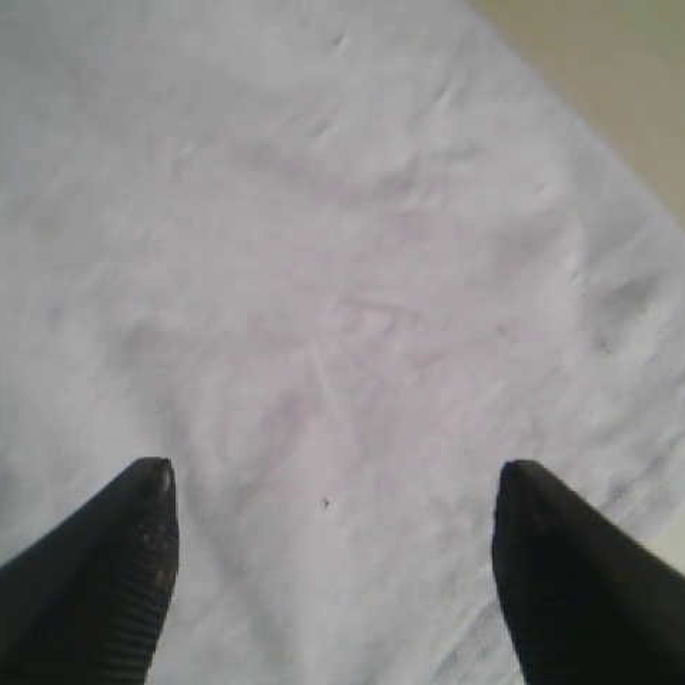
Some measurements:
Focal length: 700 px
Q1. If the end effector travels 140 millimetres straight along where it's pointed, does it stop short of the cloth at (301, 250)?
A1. No.

